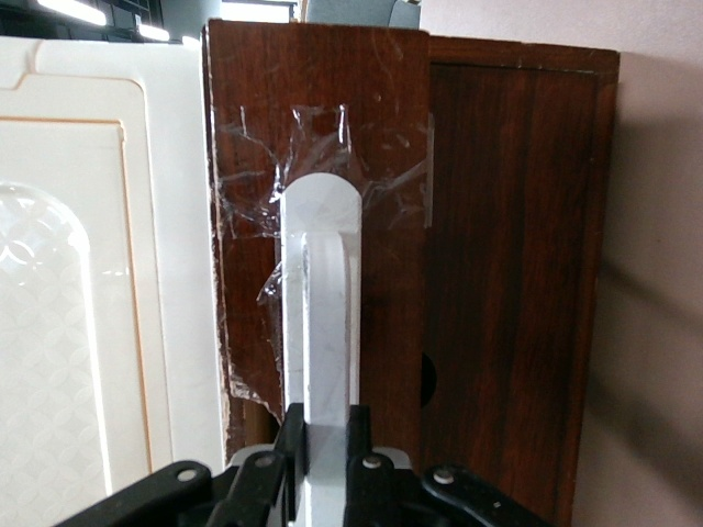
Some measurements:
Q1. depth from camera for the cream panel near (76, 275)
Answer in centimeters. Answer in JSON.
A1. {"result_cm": 21.0}

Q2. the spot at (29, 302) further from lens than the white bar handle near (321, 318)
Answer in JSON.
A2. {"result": true}

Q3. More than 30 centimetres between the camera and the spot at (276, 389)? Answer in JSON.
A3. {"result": false}

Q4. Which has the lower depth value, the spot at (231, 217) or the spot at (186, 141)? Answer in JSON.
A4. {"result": "spot at (231, 217)"}

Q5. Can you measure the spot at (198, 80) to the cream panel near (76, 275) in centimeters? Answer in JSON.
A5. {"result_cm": 11.3}

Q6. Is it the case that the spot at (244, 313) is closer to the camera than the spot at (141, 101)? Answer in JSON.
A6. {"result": true}

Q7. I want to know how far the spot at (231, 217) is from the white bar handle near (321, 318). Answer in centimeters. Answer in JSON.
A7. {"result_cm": 5.7}

